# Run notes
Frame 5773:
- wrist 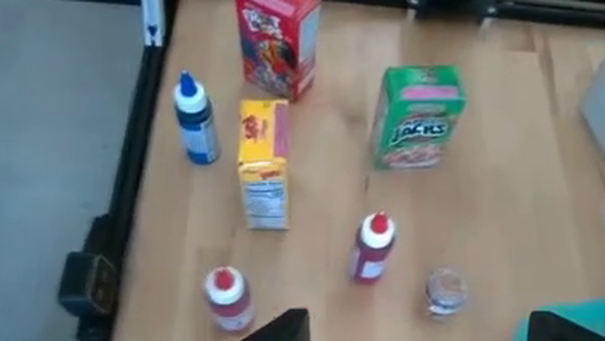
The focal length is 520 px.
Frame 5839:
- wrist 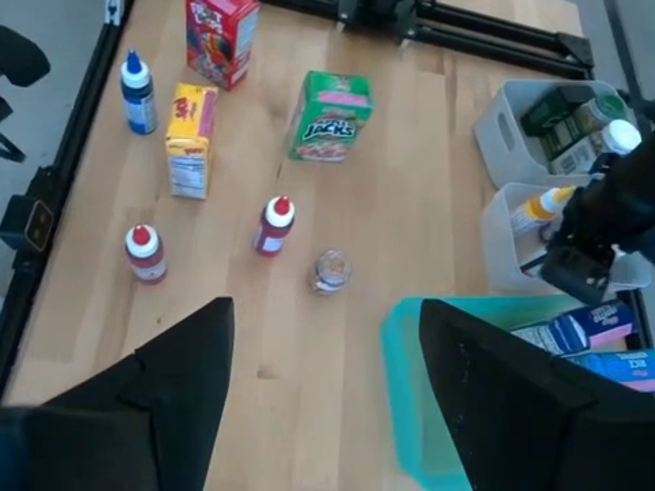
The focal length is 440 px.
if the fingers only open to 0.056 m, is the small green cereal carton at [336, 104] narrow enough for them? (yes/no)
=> no
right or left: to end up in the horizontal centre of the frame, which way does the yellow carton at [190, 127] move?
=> right
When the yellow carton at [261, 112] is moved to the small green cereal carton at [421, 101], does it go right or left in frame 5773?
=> right
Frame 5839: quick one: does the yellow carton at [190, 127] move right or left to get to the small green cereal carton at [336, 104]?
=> right
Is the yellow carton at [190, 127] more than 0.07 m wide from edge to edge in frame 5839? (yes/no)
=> no
